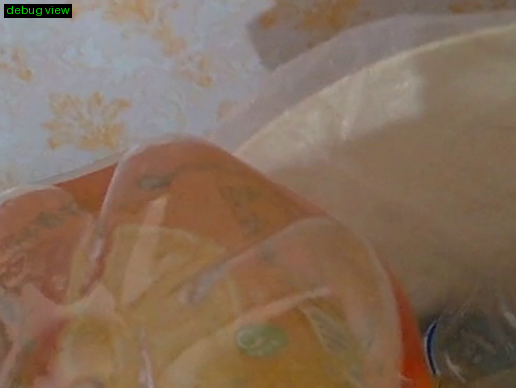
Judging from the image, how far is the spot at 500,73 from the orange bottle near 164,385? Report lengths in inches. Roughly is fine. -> 8 inches.
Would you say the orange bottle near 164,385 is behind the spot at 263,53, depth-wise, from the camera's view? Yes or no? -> No.
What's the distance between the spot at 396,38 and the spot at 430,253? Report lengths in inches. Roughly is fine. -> 5 inches.
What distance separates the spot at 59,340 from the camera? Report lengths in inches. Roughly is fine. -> 3 inches.
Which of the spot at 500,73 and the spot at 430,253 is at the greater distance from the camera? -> The spot at 430,253.
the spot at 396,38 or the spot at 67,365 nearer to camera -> The spot at 67,365.
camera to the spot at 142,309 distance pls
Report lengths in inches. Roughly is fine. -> 3 inches.
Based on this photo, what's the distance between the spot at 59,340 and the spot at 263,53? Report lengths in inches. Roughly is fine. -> 10 inches.
